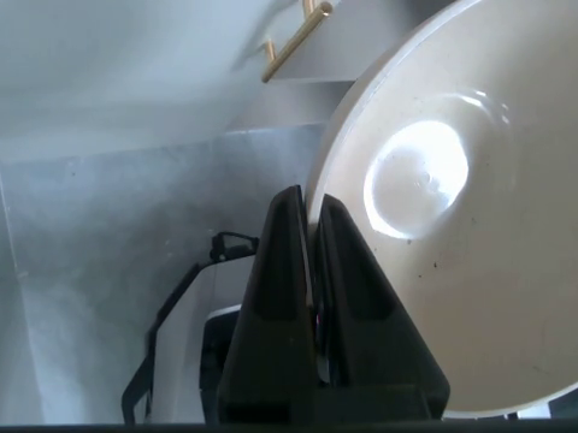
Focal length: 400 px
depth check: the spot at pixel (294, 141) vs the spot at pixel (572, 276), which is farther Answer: The spot at pixel (294, 141) is further away.
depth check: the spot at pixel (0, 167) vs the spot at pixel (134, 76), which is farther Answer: The spot at pixel (0, 167) is further away.
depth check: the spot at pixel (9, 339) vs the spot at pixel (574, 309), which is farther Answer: The spot at pixel (9, 339) is further away.
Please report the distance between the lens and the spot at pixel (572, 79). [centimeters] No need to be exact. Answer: Roughly 14 cm from the viewpoint.
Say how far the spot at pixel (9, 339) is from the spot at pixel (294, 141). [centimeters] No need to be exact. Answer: I get 74 cm.
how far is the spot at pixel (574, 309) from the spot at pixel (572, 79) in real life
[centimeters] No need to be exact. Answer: I'd say 9 cm.
